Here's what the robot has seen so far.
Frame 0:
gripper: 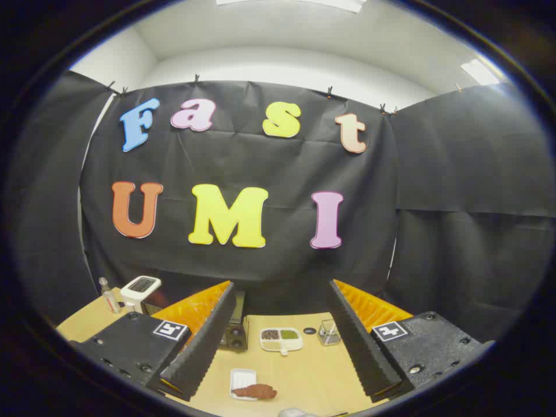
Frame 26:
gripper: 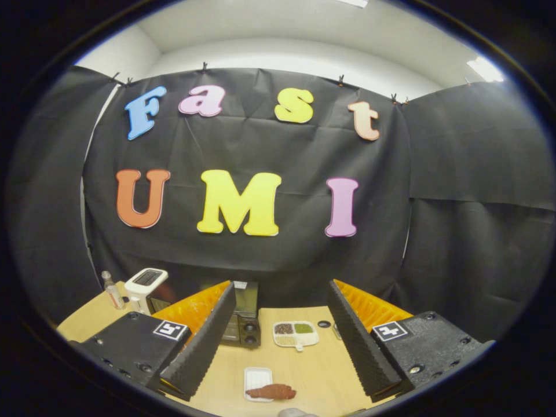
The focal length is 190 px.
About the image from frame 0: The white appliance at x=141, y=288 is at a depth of 53.2 centimetres.
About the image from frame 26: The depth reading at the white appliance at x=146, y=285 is 50.0 centimetres.
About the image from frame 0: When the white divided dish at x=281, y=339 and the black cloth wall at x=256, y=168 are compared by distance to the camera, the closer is the white divided dish.
